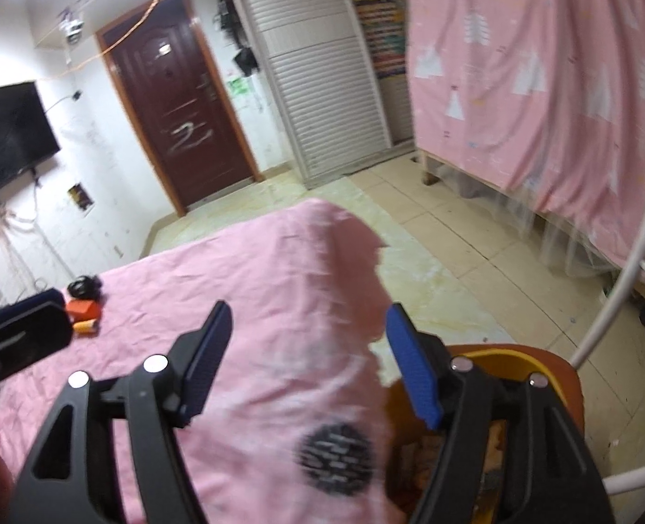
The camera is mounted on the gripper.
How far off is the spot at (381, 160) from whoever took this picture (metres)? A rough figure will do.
2.14 metres.

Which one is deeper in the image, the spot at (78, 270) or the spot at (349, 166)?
The spot at (349, 166).

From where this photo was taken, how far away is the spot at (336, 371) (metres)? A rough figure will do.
0.18 metres.

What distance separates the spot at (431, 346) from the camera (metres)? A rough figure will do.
0.09 metres.

